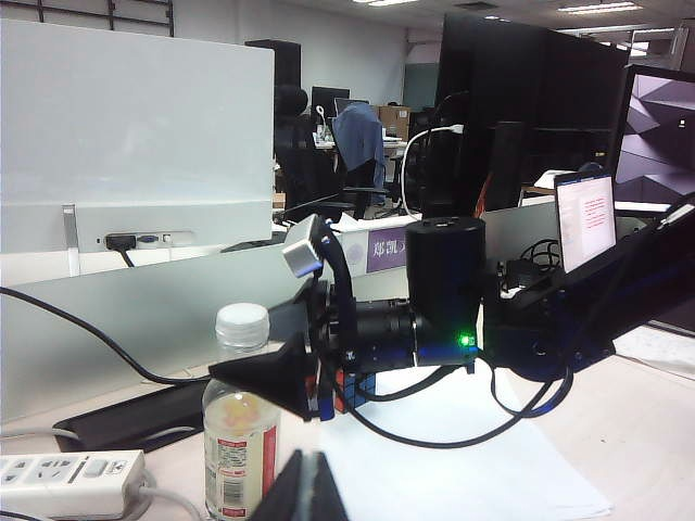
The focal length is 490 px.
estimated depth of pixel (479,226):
36.7 centimetres
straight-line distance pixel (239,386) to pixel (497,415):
39.5 centimetres
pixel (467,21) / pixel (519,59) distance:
18.3 centimetres
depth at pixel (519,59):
120.9 centimetres
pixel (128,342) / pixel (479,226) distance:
50.2 centimetres
